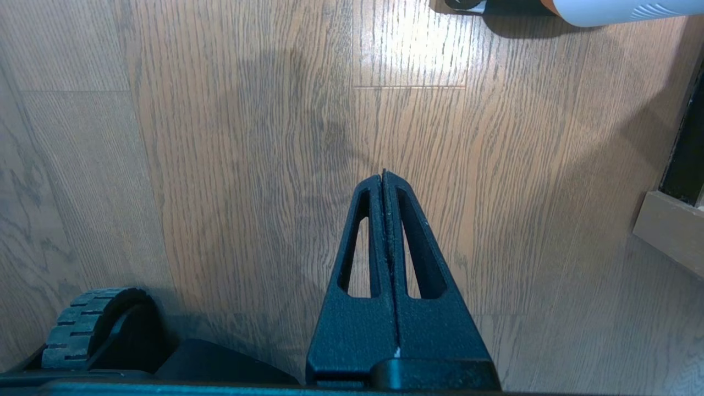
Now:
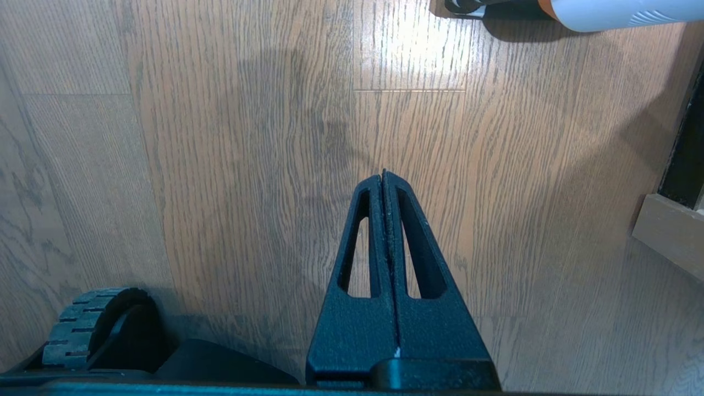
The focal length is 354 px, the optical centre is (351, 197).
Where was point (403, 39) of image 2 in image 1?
[403, 36]
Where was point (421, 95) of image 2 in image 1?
[421, 92]
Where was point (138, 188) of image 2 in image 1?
[137, 185]
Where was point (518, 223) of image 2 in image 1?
[519, 220]
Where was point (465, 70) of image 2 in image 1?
[465, 67]
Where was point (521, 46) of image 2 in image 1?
[522, 42]
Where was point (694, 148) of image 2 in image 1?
[696, 144]
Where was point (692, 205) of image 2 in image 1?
[693, 202]
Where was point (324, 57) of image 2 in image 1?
[323, 53]
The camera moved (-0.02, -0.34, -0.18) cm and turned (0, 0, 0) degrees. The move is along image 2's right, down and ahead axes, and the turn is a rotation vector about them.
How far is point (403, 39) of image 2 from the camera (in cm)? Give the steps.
Same point in image 1: (403, 36)
Lens distortion: small
Without the rotation = (403, 36) rotated by (0, 0, 0) degrees = (403, 36)
Disparity in y = 36 - 39 = -3 px, too small to triangulate
Estimated depth ≈ 38.0 cm
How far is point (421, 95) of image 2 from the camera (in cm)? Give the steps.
Same point in image 1: (421, 92)
Lens distortion: small
Without the rotation = (421, 92) rotated by (0, 0, 0) degrees = (421, 92)
Disparity in y = 92 - 95 = -3 px, too small to triangulate
Estimated depth ≈ 40.0 cm
